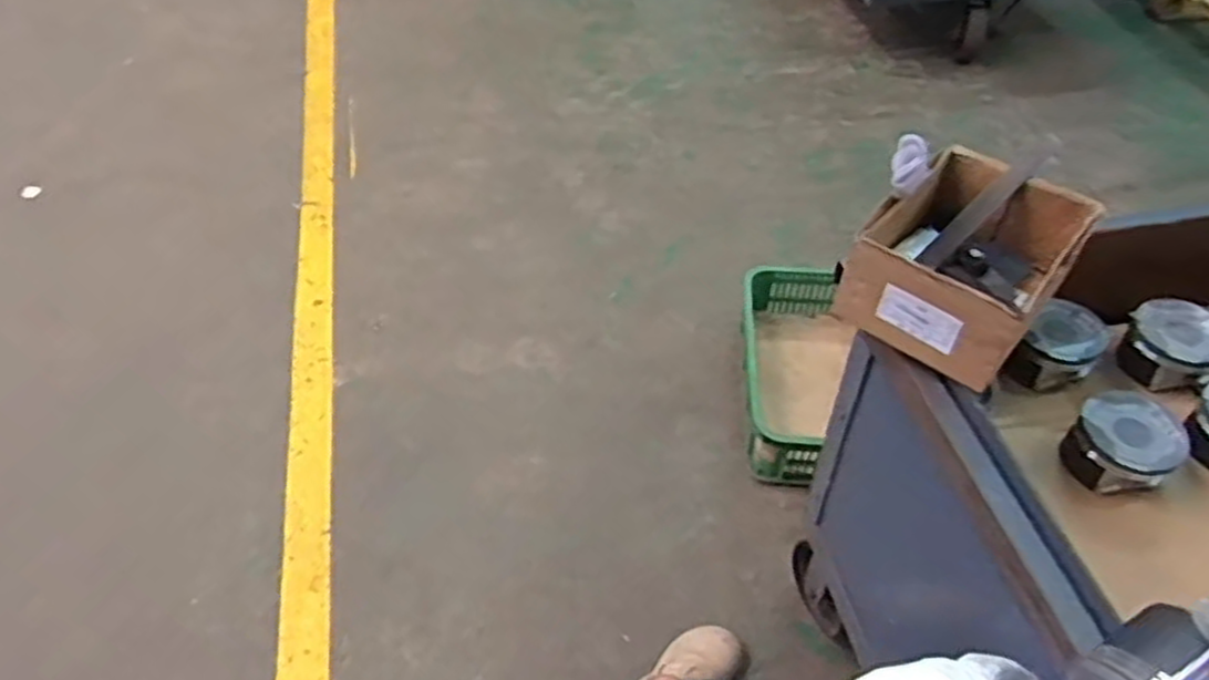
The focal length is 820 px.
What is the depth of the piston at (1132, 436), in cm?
79.8
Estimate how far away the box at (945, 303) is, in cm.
75.0
